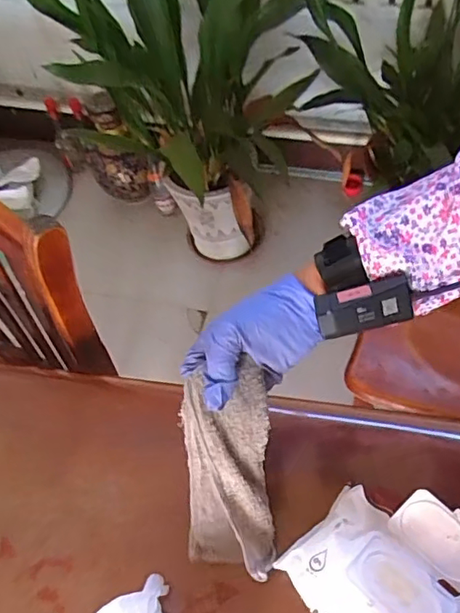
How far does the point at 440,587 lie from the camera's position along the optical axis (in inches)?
16.47

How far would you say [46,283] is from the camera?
0.607 m

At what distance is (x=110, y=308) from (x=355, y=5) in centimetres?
93.3

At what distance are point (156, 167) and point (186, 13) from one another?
38.5 cm

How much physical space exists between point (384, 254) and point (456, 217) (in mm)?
53

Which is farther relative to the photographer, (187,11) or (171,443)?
(187,11)

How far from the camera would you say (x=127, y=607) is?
47.5 centimetres

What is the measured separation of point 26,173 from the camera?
1836 mm

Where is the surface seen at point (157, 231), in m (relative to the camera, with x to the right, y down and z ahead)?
(-0.207, -0.201, 1.745)

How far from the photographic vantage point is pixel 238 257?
1637 mm

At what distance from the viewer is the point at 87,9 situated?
3.619ft

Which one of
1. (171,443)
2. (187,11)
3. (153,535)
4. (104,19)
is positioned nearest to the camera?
(153,535)

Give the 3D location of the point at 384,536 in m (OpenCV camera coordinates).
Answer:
(0.136, 0.202, 0.441)

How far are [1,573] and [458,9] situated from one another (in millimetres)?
1262

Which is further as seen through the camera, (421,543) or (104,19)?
(104,19)

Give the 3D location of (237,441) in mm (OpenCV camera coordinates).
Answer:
(8, 117, 448)

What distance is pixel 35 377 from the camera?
0.673 meters

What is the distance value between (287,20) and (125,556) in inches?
39.48

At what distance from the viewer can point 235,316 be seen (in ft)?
1.432

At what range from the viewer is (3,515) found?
0.567m

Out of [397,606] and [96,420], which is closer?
[397,606]

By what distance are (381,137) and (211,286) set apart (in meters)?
0.597

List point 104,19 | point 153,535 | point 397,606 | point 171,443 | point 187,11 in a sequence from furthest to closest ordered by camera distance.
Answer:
point 187,11, point 104,19, point 171,443, point 153,535, point 397,606
